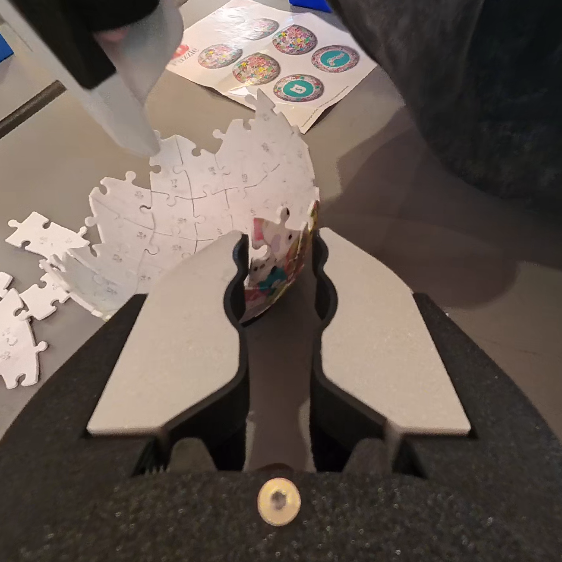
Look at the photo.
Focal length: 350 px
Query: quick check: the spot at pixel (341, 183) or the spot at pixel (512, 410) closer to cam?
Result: spot at pixel (512, 410)
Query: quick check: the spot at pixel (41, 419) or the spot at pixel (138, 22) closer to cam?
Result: spot at pixel (41, 419)
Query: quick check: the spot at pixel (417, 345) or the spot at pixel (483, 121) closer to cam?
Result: spot at pixel (417, 345)
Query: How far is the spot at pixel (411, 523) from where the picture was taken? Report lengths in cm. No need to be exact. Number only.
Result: 5
